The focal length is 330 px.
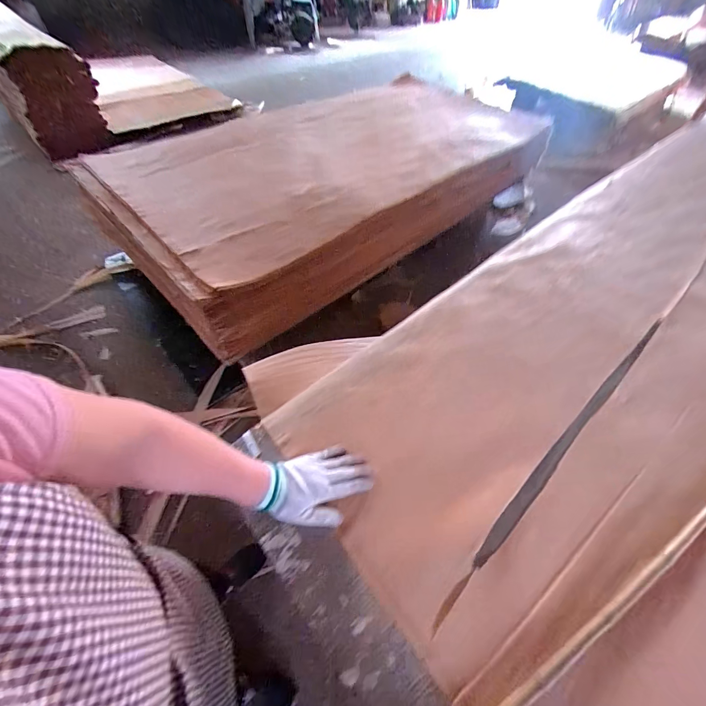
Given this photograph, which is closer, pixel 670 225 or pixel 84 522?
pixel 84 522

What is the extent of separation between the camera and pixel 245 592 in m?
1.009

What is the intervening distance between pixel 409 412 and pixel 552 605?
0.333 m

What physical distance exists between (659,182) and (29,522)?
1.781 metres

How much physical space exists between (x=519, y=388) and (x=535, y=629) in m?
0.382

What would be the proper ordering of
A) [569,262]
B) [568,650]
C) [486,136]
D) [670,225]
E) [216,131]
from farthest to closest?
[486,136], [216,131], [670,225], [569,262], [568,650]

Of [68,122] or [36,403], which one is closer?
[36,403]

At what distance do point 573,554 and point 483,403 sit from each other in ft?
0.863

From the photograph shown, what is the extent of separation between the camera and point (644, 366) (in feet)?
2.266

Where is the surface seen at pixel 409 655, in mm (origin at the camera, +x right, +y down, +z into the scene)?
(72, 386, 415)

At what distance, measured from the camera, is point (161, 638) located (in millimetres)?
293

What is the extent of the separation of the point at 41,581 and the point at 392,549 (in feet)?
1.331

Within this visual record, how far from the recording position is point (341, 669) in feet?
1.358

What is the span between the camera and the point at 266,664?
943 mm

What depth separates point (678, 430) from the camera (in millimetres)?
602

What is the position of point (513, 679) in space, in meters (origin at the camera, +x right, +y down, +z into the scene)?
(0.201, 0.408, 0.406)

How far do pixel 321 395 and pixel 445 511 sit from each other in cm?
29.3

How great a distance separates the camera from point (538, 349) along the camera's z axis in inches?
28.10

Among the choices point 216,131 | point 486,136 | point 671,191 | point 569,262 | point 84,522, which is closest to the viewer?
point 84,522

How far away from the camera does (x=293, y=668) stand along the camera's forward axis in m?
0.947

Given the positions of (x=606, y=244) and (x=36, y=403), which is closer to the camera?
(x=36, y=403)

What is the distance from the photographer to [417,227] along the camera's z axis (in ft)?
5.090

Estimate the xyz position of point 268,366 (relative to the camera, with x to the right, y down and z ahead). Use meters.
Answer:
(-0.247, 0.038, 0.951)
